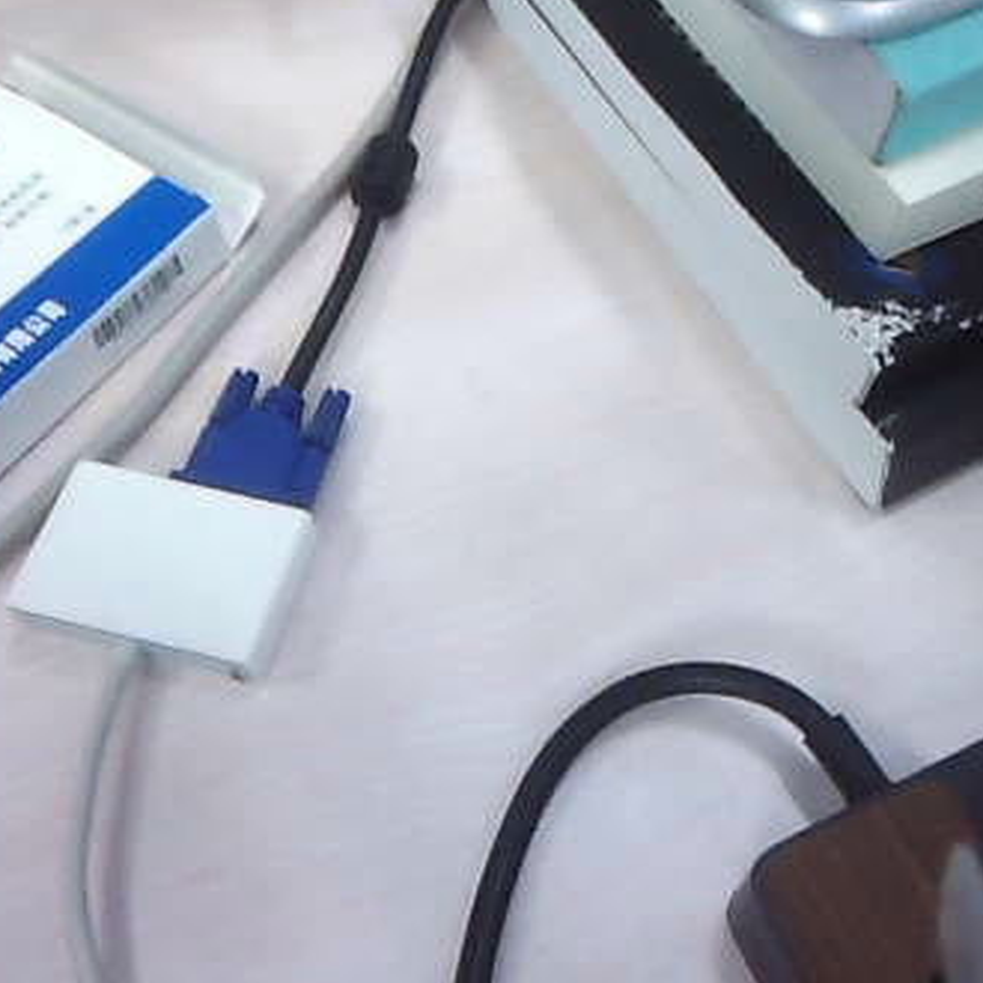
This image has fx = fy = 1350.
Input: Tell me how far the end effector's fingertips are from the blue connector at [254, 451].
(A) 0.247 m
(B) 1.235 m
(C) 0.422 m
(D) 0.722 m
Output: A
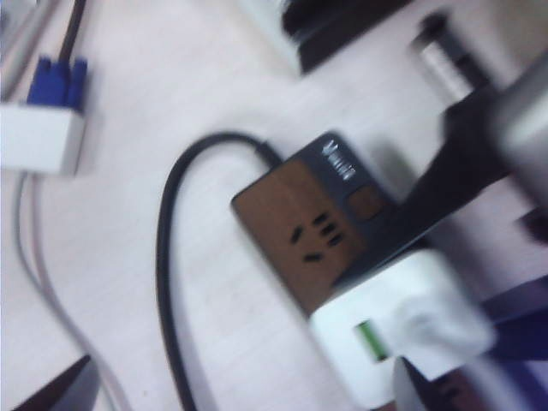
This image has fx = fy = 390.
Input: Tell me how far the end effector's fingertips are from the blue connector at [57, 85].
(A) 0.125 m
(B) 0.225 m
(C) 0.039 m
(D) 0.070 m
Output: B
